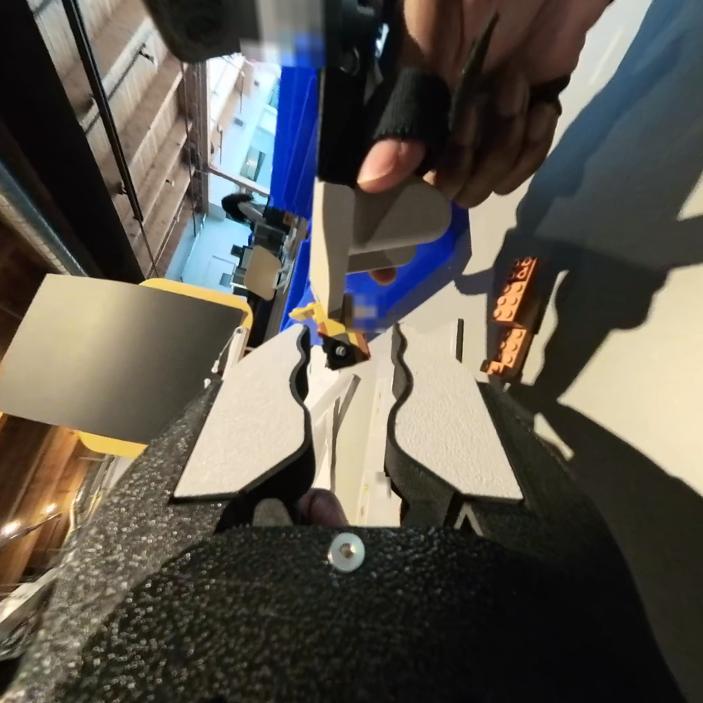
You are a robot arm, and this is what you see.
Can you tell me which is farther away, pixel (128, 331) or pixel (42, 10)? Pixel (42, 10).
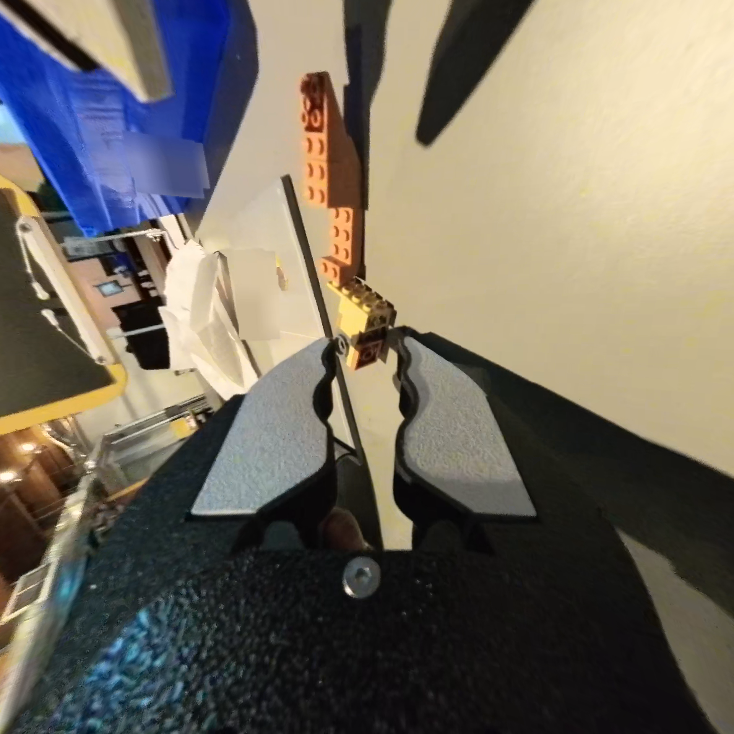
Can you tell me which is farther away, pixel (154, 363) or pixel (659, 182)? Pixel (154, 363).
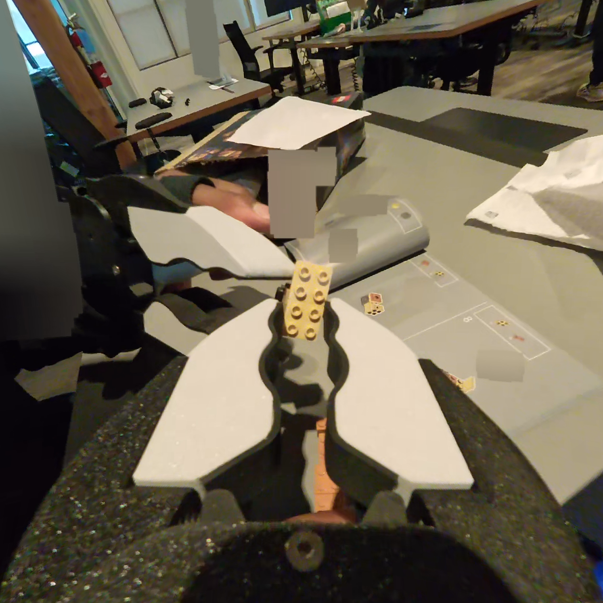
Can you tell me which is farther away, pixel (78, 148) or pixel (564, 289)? Pixel (78, 148).
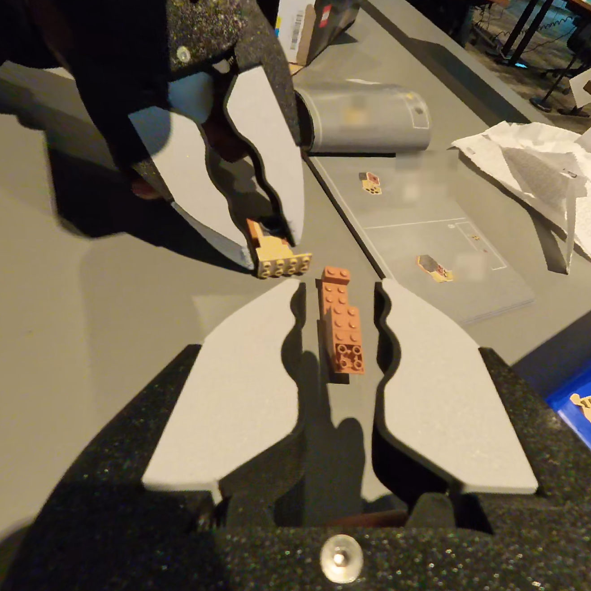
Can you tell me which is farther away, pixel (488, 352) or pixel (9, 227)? Pixel (9, 227).
